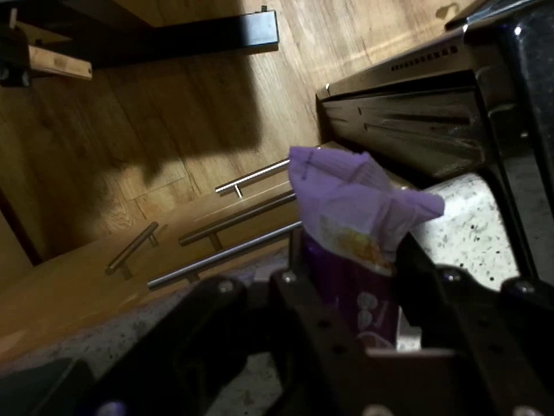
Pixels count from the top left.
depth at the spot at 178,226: 0.702 m
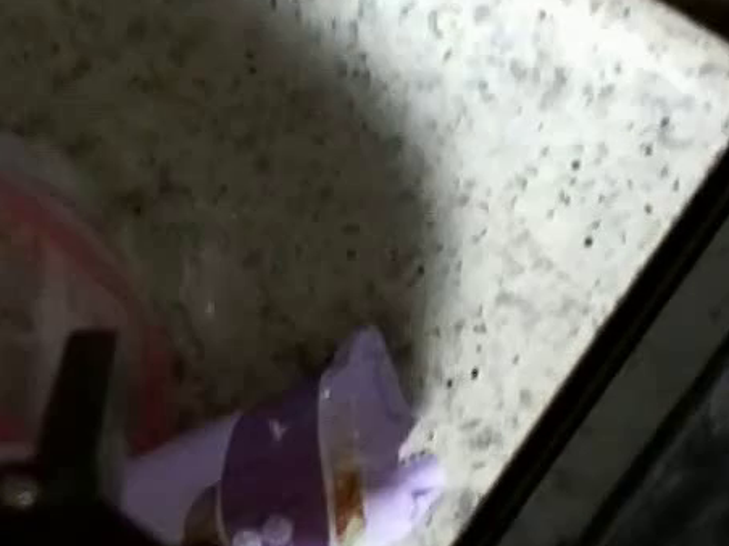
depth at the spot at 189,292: 0.309 m
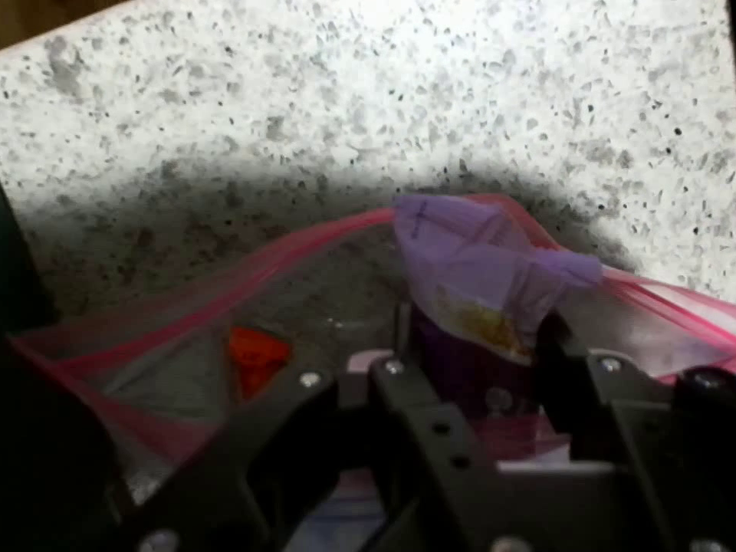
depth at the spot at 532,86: 0.201 m
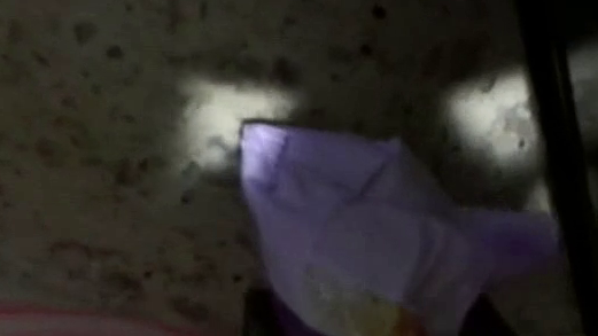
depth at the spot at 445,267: 0.147 m
